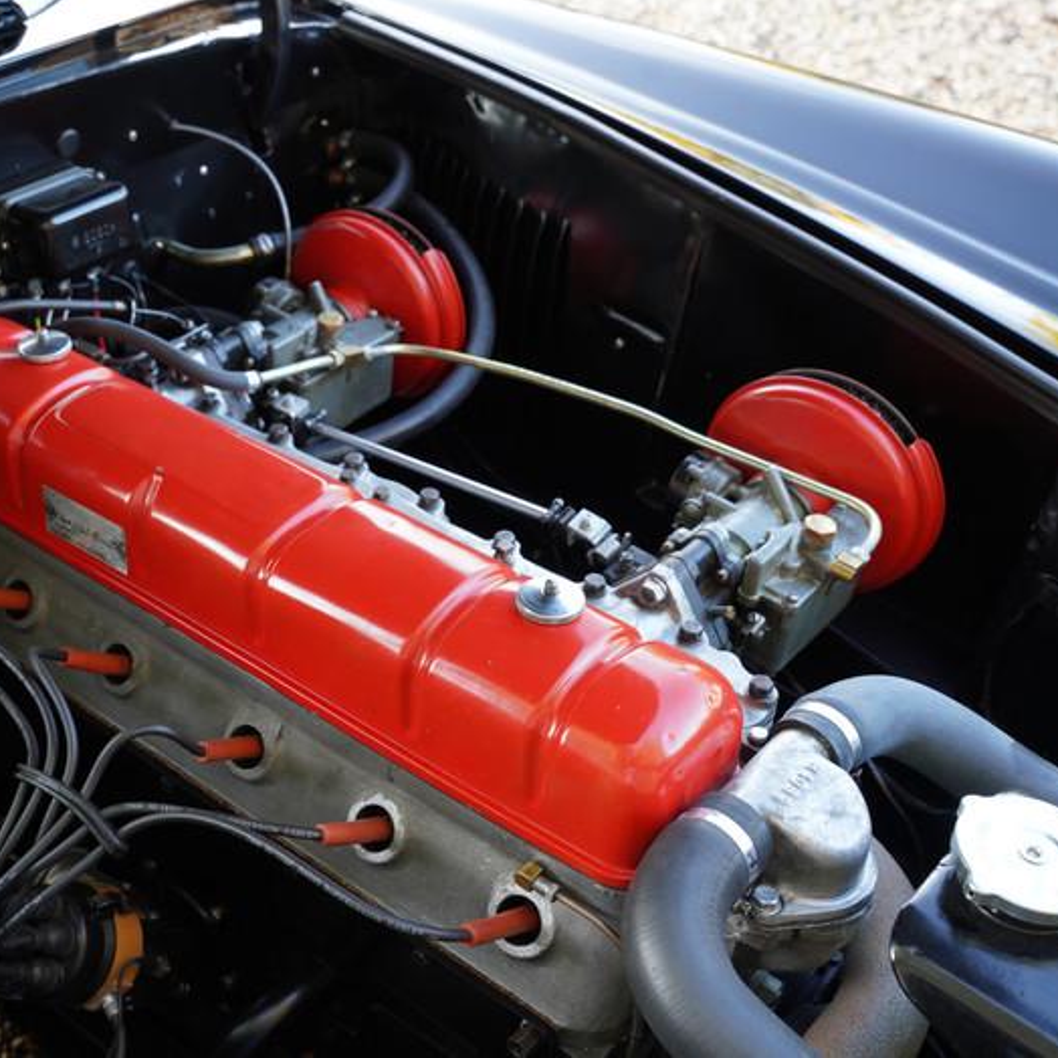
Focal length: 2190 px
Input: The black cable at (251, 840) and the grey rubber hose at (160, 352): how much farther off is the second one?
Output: 0.21 m
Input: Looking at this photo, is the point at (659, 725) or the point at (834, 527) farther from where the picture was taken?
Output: the point at (834, 527)
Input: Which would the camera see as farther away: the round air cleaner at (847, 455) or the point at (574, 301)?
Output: the point at (574, 301)
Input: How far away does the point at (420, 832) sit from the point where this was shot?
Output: 1.37 m
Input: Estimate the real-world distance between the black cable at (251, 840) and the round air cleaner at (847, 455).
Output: 0.52 m
